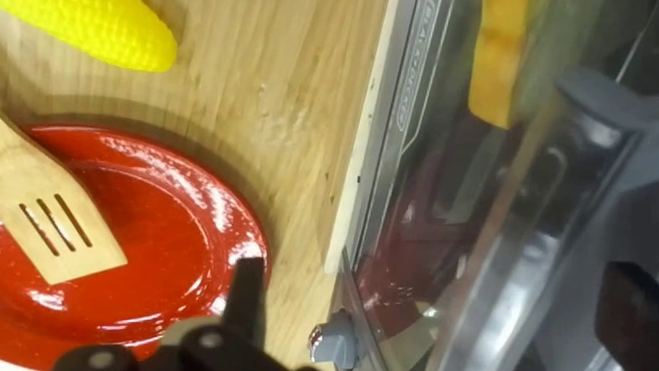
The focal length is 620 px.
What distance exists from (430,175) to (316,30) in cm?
11.9

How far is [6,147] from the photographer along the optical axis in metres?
0.350

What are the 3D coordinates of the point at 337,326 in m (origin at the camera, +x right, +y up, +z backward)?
(0.004, -0.082, -0.355)

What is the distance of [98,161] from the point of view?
0.390 meters

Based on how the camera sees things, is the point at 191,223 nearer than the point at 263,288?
No

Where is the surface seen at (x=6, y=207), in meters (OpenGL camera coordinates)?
(-0.198, -0.014, -0.375)

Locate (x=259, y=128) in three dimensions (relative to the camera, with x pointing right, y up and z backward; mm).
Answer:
(-46, 37, -403)

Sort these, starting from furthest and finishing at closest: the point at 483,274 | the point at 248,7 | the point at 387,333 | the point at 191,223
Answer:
the point at 191,223 > the point at 248,7 > the point at 387,333 > the point at 483,274

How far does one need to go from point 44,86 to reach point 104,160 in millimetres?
56

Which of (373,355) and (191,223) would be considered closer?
(373,355)

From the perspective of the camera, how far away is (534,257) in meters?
0.135

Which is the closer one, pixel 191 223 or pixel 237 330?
pixel 237 330

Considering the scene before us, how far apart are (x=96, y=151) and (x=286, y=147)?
121 millimetres

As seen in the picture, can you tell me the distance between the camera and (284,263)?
488 millimetres

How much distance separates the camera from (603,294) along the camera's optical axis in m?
0.159

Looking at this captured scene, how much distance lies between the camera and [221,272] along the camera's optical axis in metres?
0.470

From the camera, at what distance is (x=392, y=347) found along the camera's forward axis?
0.307 meters

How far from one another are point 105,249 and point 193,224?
0.064 m

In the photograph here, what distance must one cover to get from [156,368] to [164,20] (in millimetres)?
274

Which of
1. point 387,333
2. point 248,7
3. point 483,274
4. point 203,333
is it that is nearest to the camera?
point 203,333

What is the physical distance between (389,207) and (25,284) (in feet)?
0.972

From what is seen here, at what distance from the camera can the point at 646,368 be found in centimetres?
13.8

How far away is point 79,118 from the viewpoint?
37.9cm
